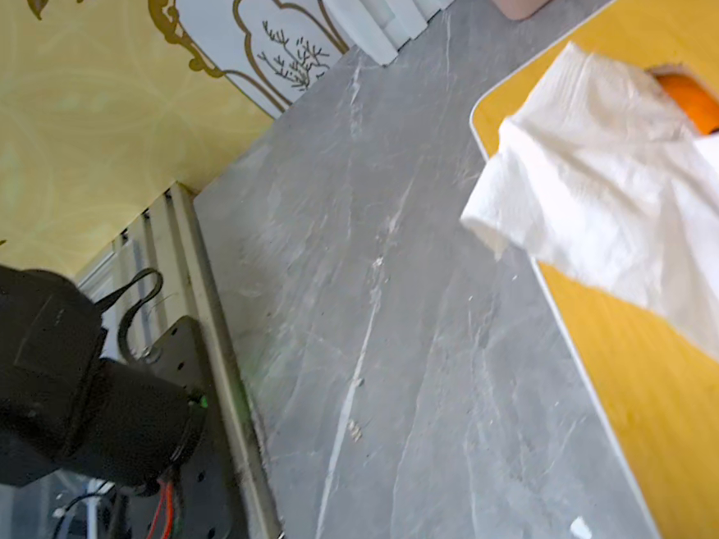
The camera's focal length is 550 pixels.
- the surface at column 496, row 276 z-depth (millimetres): 310
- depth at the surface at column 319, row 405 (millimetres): 350
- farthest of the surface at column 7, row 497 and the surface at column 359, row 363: surface at column 7, row 497
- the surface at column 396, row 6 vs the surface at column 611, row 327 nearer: surface at column 611, row 327
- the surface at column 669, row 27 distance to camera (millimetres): 198
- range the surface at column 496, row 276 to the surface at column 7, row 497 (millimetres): 413
